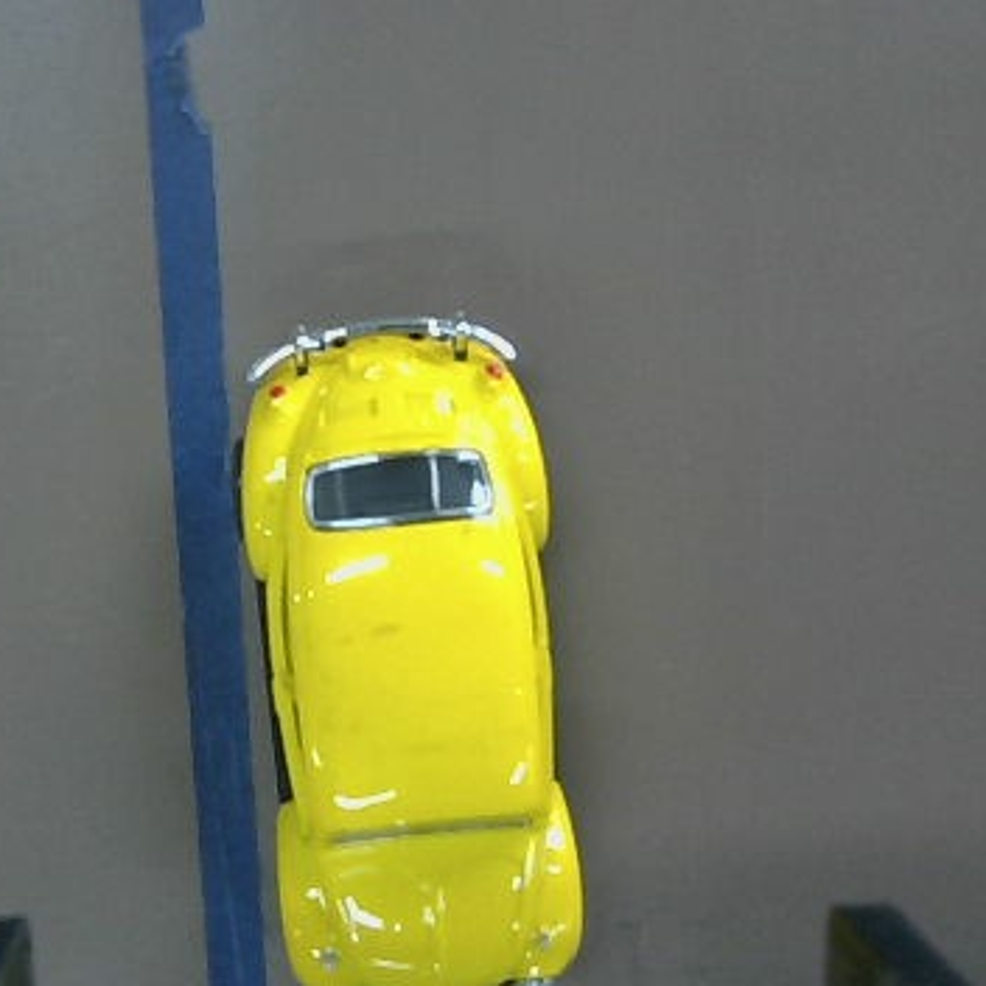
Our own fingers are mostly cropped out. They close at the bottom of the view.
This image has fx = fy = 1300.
Question: Along the tool's pointing axis, how far past the tip is the car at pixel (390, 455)? I need it in meters. Roughly is fine. Reply in plain English.
Answer: Moving straight along its axis, the tool tip reaches the level of the car after 0.03 metres.

Question: If I want the fingers aimed exactly at the car, how do I shift them without going forward? I need it in meters. Roughly is fine. Reply in plain English.
Answer: The horizontal and vertical correction to target the car is 0.00 metres to the left and 0.06 metres up.

